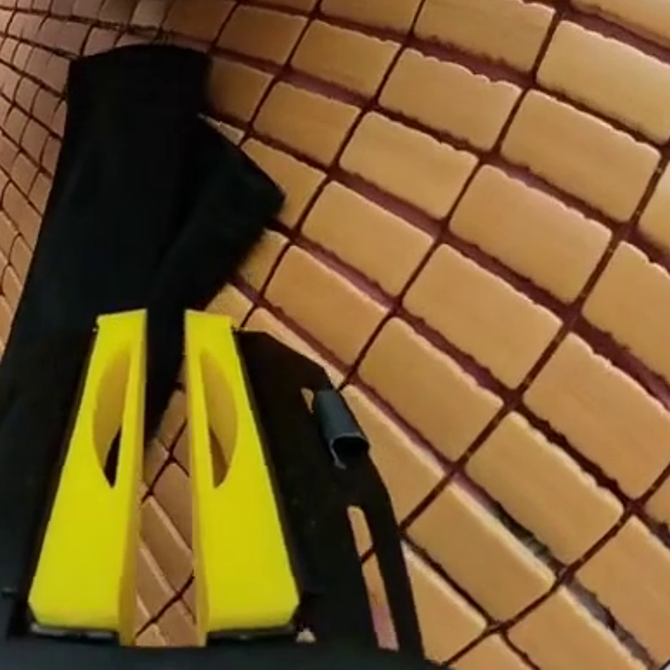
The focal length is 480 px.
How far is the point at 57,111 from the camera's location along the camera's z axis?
0.214 meters

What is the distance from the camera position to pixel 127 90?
0.157 metres

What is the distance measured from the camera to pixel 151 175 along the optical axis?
0.151 m

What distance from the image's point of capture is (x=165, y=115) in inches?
5.85

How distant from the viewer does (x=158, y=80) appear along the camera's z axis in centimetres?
15.1

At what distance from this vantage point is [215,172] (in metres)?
0.141
